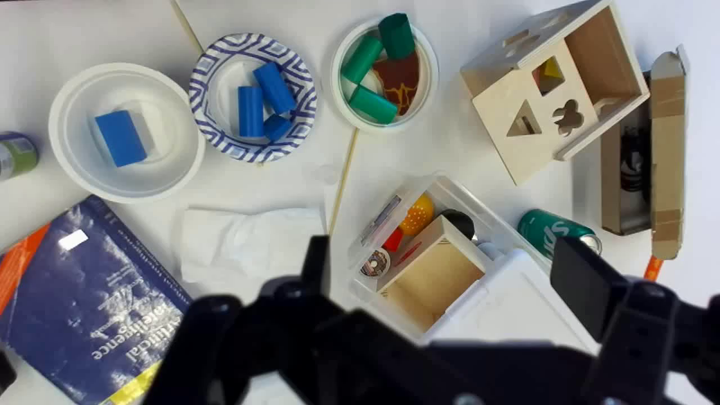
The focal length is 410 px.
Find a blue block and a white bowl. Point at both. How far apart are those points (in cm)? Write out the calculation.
Blue block: at (128, 153), depth: about 48.7 cm
White bowl: at (111, 88), depth: about 48.6 cm
Offset in the image plane: about 8.0 cm
Depth offset = 48.7 - 48.6 = 0.1 cm
Distance = sqrt(offset in the image plane^2 + depth offset^2) = sqrt(8.0^2 + 0.1^2) = 8.0 cm
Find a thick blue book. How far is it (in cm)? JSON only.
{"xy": [93, 300], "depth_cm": 51.3}
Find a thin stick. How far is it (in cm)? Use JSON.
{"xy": [351, 148], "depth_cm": 59.1}
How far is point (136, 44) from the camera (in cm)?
49.6
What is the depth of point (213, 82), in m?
0.50
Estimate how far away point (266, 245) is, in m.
0.58
